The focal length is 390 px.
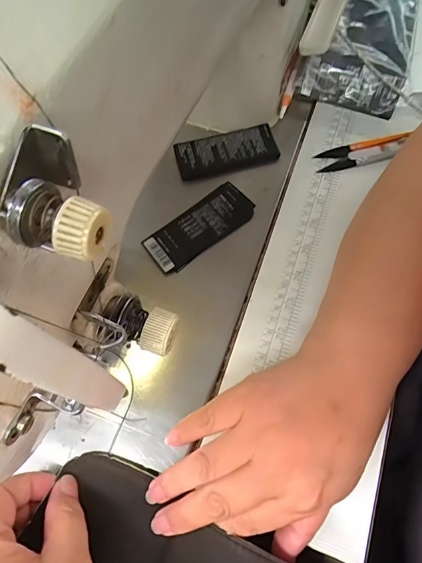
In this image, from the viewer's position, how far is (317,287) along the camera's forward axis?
12.35 inches

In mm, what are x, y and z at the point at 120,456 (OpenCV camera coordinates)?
(-61, 118, 265)

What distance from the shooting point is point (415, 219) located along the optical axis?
26.1cm

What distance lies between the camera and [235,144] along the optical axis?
356 mm

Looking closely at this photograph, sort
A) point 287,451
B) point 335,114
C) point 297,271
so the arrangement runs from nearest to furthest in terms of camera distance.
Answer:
point 287,451, point 297,271, point 335,114

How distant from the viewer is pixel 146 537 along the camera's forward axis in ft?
0.796

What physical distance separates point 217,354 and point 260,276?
0.072m

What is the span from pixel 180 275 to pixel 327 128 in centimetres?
19.7

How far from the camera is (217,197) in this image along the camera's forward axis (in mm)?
340

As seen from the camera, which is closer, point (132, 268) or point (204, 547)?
point (204, 547)

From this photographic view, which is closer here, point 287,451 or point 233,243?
point 287,451

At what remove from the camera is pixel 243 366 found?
0.290 metres

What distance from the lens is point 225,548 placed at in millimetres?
223

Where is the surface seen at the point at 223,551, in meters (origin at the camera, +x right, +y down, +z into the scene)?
(0.007, 0.153, 0.223)

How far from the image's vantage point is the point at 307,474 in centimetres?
20.8

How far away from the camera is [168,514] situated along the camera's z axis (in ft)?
0.775

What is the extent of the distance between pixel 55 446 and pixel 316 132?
1.107ft

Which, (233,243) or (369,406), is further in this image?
(233,243)

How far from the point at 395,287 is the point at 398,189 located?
2.95 inches

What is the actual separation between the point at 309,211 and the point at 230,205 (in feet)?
0.221

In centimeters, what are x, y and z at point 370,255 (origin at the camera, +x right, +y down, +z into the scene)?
(11.4, -1.9, 28.1)

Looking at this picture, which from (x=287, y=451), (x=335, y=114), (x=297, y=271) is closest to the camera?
(x=287, y=451)
